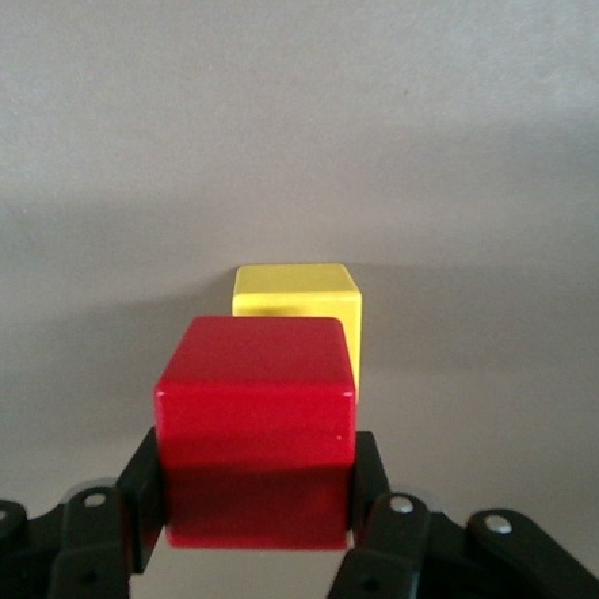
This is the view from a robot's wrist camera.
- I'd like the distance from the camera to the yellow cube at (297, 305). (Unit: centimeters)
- About 20.8 centimeters from the camera.
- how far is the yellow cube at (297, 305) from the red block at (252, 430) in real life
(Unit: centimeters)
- Best guess: 8.2 centimeters.
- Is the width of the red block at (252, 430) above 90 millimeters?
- No.
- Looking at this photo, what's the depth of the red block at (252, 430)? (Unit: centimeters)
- Its depth is about 13.1 centimeters.
